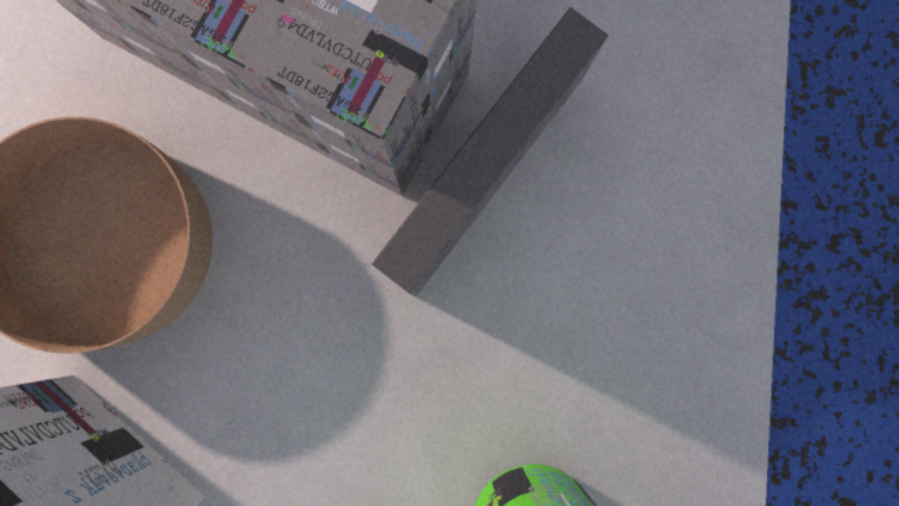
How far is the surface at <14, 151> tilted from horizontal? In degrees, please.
89
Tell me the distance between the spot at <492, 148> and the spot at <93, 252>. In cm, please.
22.2
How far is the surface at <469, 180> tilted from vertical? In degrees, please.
90
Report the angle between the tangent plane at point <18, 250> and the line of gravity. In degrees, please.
90
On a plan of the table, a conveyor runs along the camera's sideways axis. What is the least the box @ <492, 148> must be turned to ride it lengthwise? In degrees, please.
53
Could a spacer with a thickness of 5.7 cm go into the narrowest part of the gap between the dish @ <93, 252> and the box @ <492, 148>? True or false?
True
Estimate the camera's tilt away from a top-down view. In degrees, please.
4
